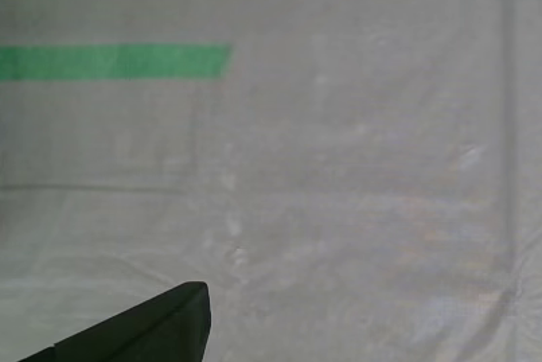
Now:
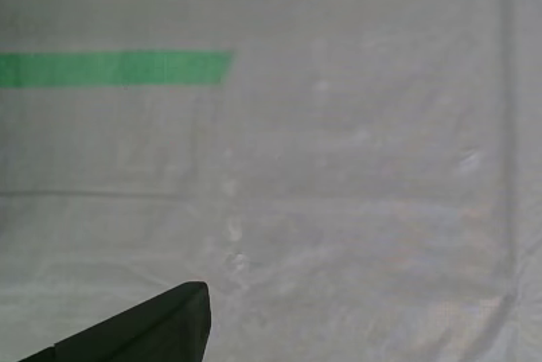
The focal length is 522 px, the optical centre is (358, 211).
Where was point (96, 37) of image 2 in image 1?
[94, 30]
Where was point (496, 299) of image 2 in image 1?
[496, 294]
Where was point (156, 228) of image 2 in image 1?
[155, 222]
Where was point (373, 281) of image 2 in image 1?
[372, 276]
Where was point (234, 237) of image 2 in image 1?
[233, 231]
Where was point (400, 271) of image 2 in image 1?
[399, 265]
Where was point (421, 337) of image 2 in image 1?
[420, 332]
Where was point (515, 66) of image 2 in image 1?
[515, 60]
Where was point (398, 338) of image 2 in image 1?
[398, 333]
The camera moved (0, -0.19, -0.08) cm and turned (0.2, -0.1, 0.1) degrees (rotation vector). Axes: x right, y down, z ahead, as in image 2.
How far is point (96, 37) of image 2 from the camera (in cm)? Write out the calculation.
Match in image 1: (94, 30)
Lens distortion: small
Corrected for the turn = (94, 30) rotated by (-0.2, 0.1, -0.1) degrees = (95, 33)
Parallax in y = 33 − 37 = -4 px, too small to triangulate
Depth by eye ≈ 28.7 cm
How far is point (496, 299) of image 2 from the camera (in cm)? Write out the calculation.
Match in image 1: (496, 294)
Lens distortion: small
Corrected for the turn = (496, 294) rotated by (-0.2, 0.1, -0.1) degrees = (497, 296)
Parallax in y = 296 − 299 = -3 px, too small to triangulate
Depth by eye ≈ 31.3 cm
